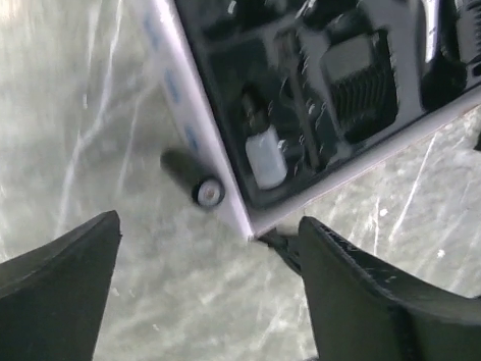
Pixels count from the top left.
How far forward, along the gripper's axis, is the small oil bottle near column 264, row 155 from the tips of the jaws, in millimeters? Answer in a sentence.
For the fingertips to be even with the small oil bottle near column 264, row 155, the arm must advance 68 mm.
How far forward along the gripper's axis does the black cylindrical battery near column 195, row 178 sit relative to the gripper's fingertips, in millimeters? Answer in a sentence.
In the pointing direction, the distance still to close between the jaws and the black cylindrical battery near column 195, row 178 is 45 mm.
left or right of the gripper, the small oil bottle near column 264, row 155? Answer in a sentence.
Aligning the TCP with the small oil bottle near column 264, row 155 requires a shift to the right.
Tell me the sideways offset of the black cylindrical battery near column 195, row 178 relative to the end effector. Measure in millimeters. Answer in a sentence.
In the left-right direction, the black cylindrical battery near column 195, row 178 is displaced from the claw by 9 mm to the left.
